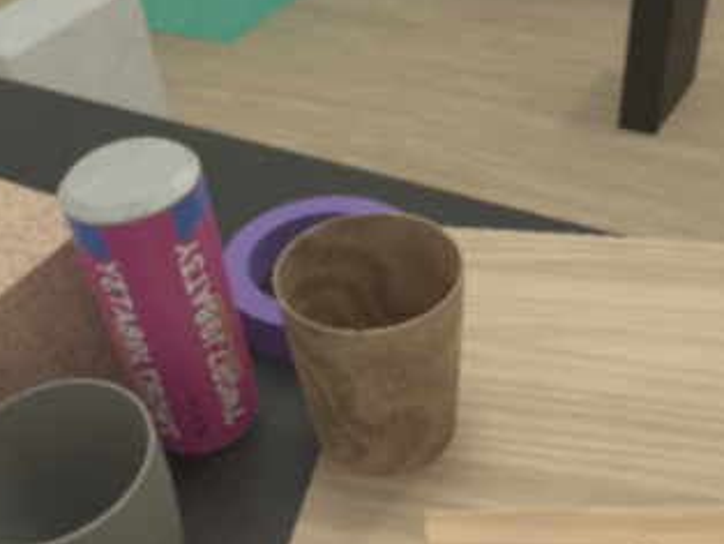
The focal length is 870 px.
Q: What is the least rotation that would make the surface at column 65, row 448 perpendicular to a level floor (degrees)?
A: 4 deg
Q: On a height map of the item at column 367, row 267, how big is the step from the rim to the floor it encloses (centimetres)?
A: 8.4 cm
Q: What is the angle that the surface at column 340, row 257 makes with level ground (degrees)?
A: 87 deg
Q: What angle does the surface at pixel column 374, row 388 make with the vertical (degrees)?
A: 3 deg
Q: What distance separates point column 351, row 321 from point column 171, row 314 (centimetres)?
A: 9.2 cm
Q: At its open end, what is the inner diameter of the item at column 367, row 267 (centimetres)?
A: 7.0 cm
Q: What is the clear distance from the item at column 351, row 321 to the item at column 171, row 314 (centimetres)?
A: 2.2 cm
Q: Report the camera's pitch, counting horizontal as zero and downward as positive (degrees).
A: 39 deg
